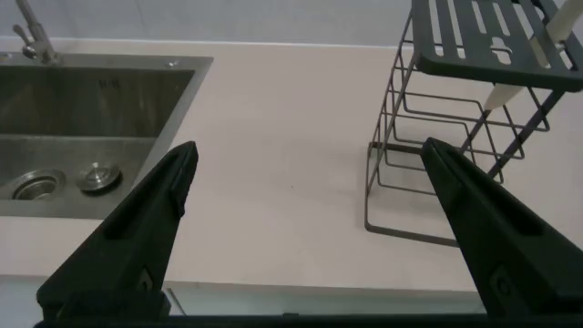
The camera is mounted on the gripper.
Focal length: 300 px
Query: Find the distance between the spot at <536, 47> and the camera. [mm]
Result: 203mm
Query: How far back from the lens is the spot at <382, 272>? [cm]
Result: 29.2cm
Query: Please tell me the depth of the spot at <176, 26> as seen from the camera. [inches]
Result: 26.6in
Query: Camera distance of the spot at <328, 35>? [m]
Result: 0.679m
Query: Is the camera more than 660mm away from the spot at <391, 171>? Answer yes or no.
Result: no
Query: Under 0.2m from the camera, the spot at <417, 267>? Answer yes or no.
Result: no
